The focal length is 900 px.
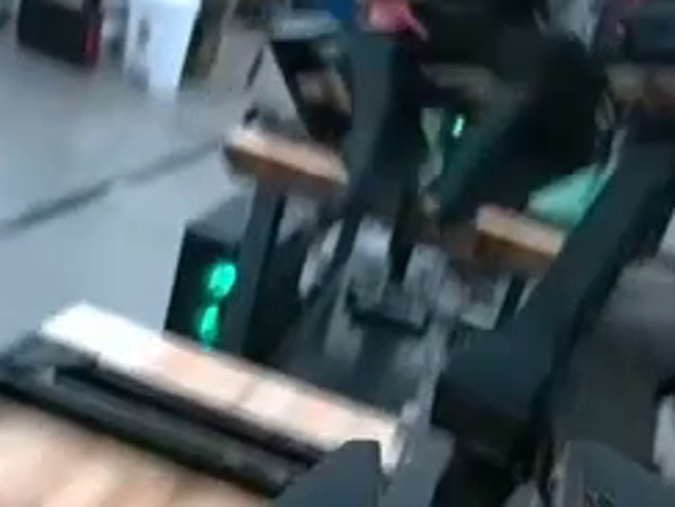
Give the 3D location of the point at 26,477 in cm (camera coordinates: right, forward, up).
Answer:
(-21.1, 61.4, -15.3)

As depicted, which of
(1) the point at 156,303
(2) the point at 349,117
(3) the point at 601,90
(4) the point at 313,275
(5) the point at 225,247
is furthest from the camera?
(1) the point at 156,303

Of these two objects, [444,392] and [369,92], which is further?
[444,392]

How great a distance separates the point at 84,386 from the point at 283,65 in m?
0.399

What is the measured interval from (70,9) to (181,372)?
16.551ft

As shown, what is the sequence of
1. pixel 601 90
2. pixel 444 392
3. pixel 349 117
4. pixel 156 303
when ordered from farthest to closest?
pixel 156 303 → pixel 444 392 → pixel 349 117 → pixel 601 90

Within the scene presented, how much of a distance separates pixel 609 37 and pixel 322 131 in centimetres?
14.4

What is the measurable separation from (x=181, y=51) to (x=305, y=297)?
312.8 centimetres

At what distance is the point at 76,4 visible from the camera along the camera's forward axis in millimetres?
5469

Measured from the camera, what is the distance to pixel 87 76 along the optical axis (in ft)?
17.743

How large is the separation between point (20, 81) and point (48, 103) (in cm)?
35.0

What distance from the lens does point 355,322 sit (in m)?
2.840

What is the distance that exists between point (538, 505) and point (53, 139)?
4031 millimetres

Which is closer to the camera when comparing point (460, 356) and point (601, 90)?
point (601, 90)

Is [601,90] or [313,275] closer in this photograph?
[601,90]

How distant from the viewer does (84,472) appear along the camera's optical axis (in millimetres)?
637

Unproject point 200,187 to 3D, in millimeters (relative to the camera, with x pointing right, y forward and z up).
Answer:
(-633, 4304, 303)

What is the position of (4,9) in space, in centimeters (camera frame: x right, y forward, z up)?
(-197.4, 561.0, 143.8)

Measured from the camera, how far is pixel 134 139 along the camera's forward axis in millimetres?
4662

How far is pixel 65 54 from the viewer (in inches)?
216.57

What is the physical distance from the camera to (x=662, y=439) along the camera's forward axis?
2.203m

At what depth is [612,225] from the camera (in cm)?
62.3

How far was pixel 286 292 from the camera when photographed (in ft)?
7.467
